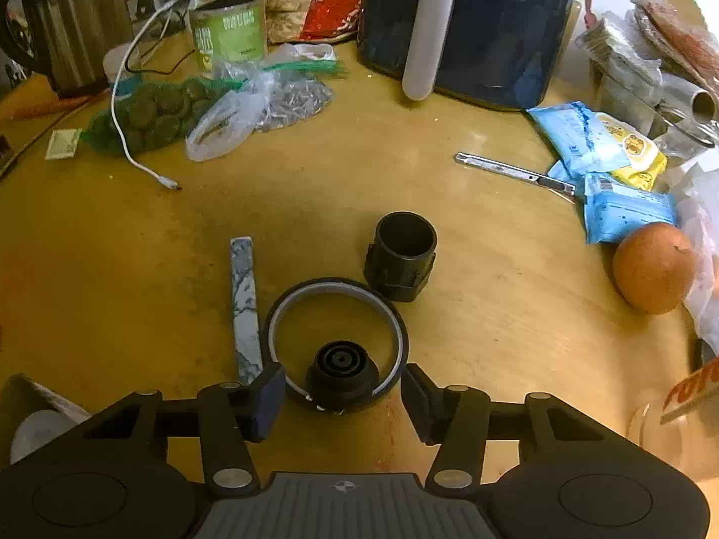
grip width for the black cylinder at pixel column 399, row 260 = 4.2 centimetres.
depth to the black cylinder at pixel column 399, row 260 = 21.7 centimetres.
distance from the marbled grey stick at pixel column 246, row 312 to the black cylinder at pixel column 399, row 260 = 10.1 centimetres.
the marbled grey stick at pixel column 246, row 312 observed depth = 23.4 centimetres.
